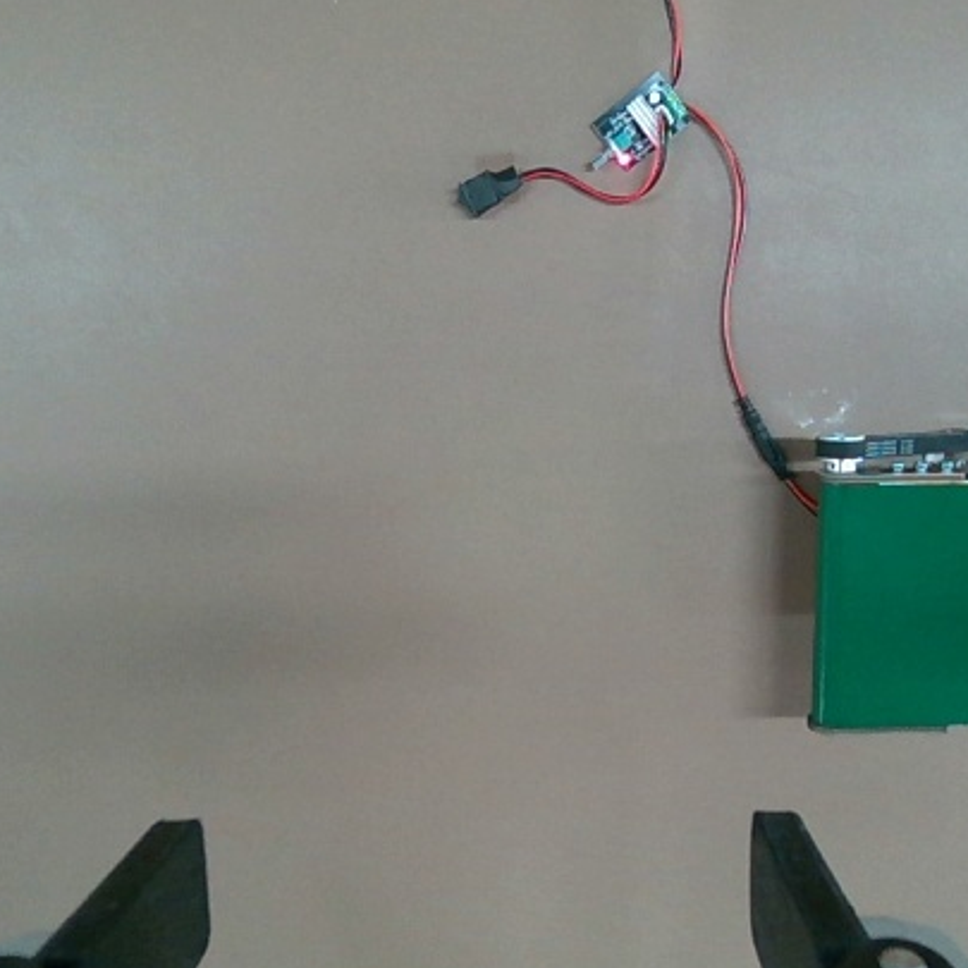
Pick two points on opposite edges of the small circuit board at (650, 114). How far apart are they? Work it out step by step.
Actual size ≈ 5.3 cm
Edges: (603, 148), (677, 95)
Apparent size = sqrt((677 - 603)^2 + (148 - 95)^2) = 91 px
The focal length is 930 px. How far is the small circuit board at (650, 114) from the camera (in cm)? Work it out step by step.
Depth = focal length * actual size / apparent size = 930 * 5.3 / 91 = 54.2 cm
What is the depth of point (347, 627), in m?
0.61
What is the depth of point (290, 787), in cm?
63.5
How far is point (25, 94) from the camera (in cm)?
55.7
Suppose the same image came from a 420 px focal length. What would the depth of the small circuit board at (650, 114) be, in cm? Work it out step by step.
Depth = focal length * actual size / apparent size = 420 * 5.3 / 91 = 24.5 cm
